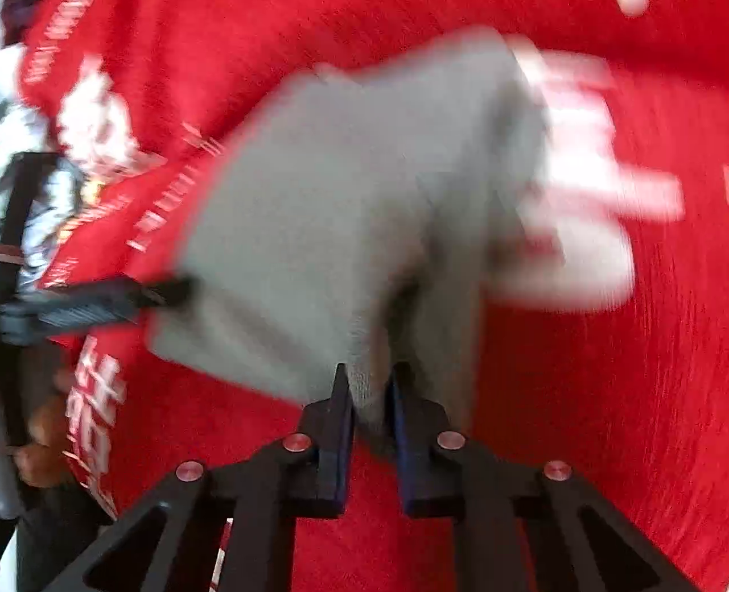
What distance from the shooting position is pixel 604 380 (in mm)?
114

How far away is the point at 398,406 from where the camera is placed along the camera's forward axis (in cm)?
9.6

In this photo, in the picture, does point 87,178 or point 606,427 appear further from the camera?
point 87,178

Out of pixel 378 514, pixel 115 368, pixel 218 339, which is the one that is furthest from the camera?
pixel 115 368

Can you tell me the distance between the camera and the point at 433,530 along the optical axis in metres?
0.12

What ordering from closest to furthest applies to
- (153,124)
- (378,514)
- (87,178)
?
(378,514) < (153,124) < (87,178)

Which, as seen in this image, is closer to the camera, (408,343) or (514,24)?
(408,343)

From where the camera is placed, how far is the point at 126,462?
0.21 m

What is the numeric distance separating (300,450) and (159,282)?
0.505ft

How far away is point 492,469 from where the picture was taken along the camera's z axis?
66 millimetres

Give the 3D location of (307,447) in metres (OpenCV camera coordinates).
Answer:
(-0.013, 0.036, 0.077)

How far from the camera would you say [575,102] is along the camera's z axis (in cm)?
20.9

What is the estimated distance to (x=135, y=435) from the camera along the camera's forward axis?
0.21 m

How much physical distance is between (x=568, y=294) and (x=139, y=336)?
318 mm

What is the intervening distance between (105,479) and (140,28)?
22.36 inches

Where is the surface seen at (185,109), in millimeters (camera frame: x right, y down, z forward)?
(-264, -271, 413)

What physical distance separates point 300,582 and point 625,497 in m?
0.14

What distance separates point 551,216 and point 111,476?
37.5 cm

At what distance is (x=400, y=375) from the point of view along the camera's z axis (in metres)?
0.11

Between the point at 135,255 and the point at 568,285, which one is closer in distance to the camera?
the point at 568,285

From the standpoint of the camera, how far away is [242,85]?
1.123ft

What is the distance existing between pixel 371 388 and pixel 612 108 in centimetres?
26.8

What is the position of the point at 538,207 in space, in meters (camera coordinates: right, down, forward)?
(0.094, -0.048, 0.170)
